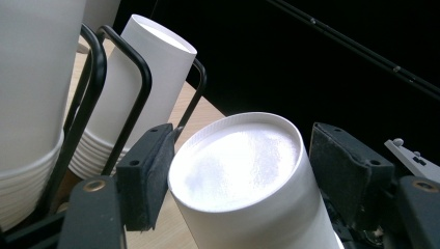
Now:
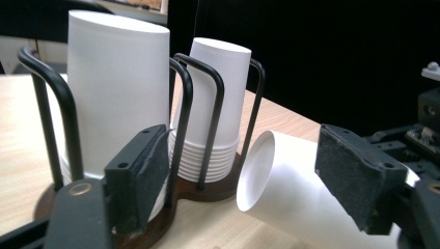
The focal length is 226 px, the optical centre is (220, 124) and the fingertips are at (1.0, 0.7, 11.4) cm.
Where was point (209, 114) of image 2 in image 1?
[127, 110]
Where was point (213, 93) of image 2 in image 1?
[137, 89]
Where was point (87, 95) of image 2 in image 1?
out of view
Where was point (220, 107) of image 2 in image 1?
[142, 105]
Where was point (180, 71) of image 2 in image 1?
[94, 49]
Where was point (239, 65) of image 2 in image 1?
[177, 65]
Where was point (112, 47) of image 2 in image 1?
out of view
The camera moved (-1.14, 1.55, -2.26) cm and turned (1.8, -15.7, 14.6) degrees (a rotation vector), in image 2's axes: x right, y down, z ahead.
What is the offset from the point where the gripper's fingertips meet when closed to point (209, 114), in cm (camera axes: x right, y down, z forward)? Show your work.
Match in image 1: (127, 110)
Lens distortion: small
With the camera's turn undone = (127, 110) rotated by (-1.8, 15.7, -14.6) degrees = (193, 132)
Parallax in y = 132 - 114 = 18 px
Pixels from centre = 132 - 124 = 8 px
Depth = (focal length × move down - pixels from centre × move ahead) / parallax = (226 × 1.55 - 8 × (-2.26)) / 18 = (350.3 - (-18.08)) / 18 = 368.38 / 18 = 20.5 cm
Right of the camera = (x - centre x) × depth / focal length = (209 - 220) × 20.5 / 226 = -1.0 cm
Down from the camera = (y - centre y) × depth / focal length = (114 - 124) × 20.5 / 226 = -0.9 cm
From the fingertips = (right, down, depth) - fingertips = (-1.0, -0.9, 20.5) - (1.0, 0.7, 11.4) = (-2.0, -1.6, 9.1) cm
Between the fingers? no
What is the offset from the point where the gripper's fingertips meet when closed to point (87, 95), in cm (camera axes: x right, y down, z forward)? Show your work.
Match in image 1: out of view, so can't triangulate
Estimated depth ≈ 12.1 cm
Right of the camera = (x - centre x) × depth / focal length = (87 - 220) × 12.1 / 226 = -7.1 cm
Down from the camera = (y - centre y) × depth / focal length = (95 - 124) × 12.1 / 226 = -1.6 cm
From the fingertips = (right, down, depth) - fingertips = (-7.1, -1.6, 12.1) - (1.0, 0.7, 11.4) = (-8.1, -2.3, 0.7) cm
Between the fingers? no
